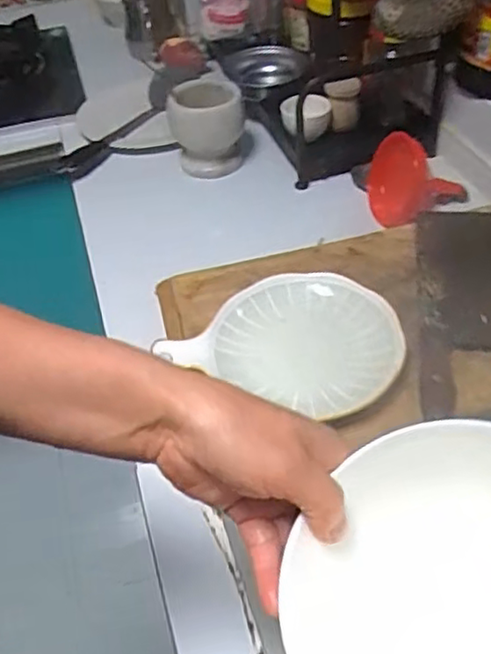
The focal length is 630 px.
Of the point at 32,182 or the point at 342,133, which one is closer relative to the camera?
the point at 342,133

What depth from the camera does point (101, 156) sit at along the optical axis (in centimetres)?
97.4

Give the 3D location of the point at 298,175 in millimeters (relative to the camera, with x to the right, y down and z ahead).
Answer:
(76, -220, 903)

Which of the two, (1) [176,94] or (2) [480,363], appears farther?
(1) [176,94]

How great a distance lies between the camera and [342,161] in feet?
2.960

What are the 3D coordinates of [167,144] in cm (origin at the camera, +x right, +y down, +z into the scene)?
(-12.2, -28.4, 96.6)

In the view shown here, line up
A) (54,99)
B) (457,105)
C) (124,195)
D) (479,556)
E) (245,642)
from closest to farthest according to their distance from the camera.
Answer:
(479,556), (245,642), (457,105), (124,195), (54,99)

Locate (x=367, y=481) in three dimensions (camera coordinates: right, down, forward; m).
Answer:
(0.061, 0.076, 0.324)

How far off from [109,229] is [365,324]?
1.713ft

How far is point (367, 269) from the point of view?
2.434ft

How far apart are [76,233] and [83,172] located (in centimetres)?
17.8

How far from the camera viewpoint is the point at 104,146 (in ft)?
3.208

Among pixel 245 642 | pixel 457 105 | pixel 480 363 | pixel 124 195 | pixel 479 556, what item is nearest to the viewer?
pixel 479 556

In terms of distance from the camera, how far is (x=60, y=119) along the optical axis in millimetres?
1070

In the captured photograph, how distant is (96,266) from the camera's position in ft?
3.463

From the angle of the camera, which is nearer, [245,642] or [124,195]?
[245,642]

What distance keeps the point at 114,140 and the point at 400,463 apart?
0.856 meters

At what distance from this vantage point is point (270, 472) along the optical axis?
0.971ft

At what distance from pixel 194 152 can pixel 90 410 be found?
2.240 feet

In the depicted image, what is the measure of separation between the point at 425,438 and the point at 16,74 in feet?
3.752

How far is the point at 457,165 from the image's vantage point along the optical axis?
88.2cm

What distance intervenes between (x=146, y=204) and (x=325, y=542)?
2.524 ft

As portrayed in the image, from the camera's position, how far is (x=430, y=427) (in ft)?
1.048
